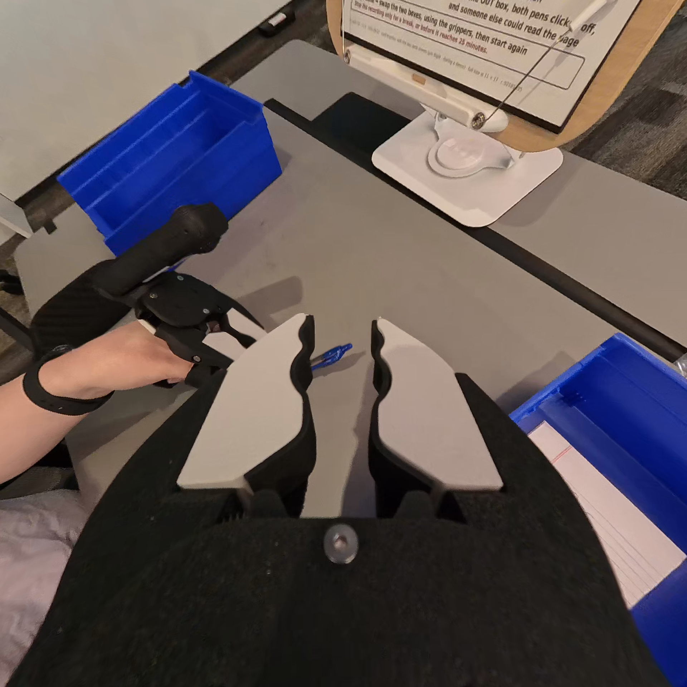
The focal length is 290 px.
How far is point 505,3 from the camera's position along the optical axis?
0.698 feet

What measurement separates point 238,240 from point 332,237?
6.14 inches

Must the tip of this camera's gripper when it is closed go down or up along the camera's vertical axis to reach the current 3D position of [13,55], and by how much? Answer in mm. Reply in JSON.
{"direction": "up", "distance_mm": 1663}

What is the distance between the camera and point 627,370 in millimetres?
205

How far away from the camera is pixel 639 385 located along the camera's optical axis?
20.4 centimetres

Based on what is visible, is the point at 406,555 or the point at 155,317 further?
the point at 155,317

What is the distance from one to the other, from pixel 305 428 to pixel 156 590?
3.9 cm

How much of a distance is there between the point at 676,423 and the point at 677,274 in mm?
200

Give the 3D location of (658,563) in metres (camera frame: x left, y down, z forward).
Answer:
(-0.243, 0.169, 0.222)

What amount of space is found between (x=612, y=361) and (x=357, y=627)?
25.9 centimetres

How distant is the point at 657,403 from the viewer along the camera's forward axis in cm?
20.1

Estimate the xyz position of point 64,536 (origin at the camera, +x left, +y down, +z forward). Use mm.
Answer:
(343, 238, 354)

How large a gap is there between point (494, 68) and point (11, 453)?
552mm

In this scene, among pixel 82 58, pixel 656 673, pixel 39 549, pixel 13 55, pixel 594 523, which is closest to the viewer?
pixel 656 673

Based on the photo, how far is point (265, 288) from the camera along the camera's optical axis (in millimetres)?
411

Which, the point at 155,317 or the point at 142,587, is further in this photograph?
the point at 155,317

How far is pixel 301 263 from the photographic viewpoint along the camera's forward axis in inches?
16.19

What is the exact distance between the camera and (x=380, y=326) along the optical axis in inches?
4.57

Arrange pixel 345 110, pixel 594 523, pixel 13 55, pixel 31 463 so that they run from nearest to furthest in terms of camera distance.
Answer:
pixel 594 523 → pixel 31 463 → pixel 345 110 → pixel 13 55

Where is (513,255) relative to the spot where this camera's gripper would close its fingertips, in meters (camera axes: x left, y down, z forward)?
(-0.205, -0.095, 0.203)

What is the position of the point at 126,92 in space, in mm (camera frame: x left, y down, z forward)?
(1549, -1786, 2054)

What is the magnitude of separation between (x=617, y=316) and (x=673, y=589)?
9.06 inches

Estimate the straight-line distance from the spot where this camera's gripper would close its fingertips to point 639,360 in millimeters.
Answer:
207

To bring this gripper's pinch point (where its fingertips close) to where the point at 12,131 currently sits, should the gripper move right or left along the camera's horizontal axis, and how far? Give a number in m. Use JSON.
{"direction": "left", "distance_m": 2.127}

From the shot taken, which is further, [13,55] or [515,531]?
[13,55]

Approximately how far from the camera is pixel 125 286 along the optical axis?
9.17 inches

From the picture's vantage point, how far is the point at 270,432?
0.236 ft
